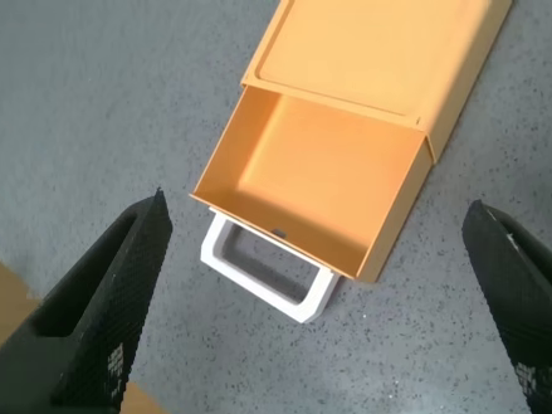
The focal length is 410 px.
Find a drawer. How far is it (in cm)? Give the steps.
Pixel: (313, 176)
Endpoints: (242, 84), (429, 172)
Size in the image = √((429 - 242)² + (172 - 84)²) = 207 px
Real size ≈ 20.4 cm
Distance from the camera = focal length × real size / size in the image = 410 × 20.4 / 207 = 40.4 cm
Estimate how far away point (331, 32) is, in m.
0.38
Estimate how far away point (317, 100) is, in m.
0.36
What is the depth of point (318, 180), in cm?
42.4
